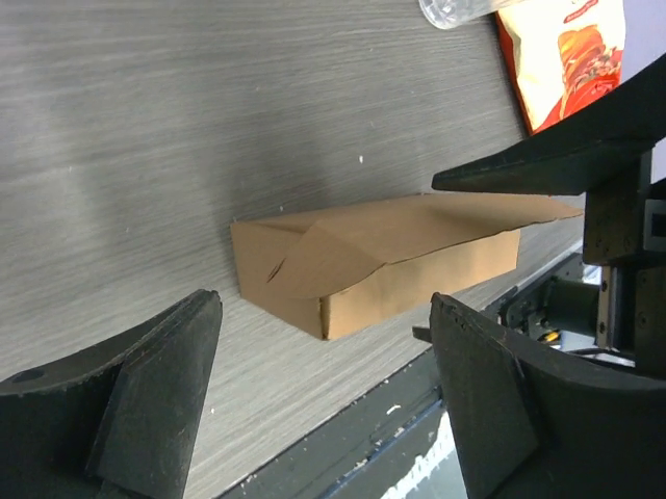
Q: Suppose the picture is shown in a mirror. Does the bottle at 444,15 then appear on the right?
A: no
Q: If you faced the camera, which of your ears, left or right, would be farther from the bottle at 444,15?
A: right
